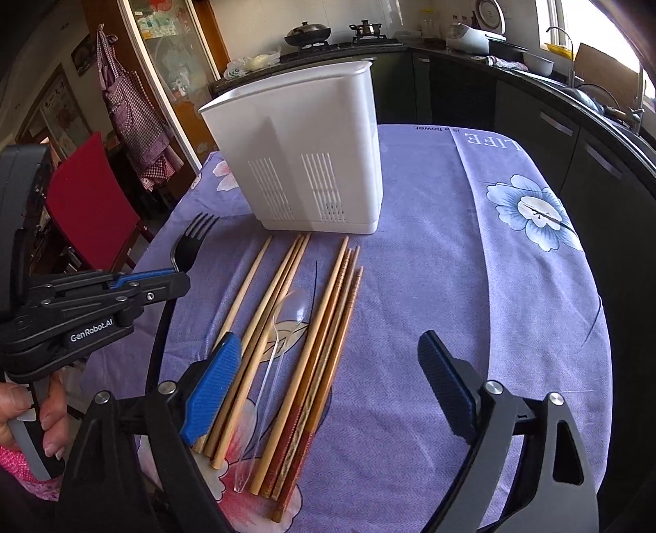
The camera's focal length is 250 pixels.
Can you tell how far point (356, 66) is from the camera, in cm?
Maybe 15.2 centimeters.
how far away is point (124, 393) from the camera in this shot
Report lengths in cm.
Somewhere near 19.0 centimeters.
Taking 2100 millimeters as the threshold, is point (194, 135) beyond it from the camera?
No.
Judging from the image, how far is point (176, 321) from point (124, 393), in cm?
About 11.4 centimeters.
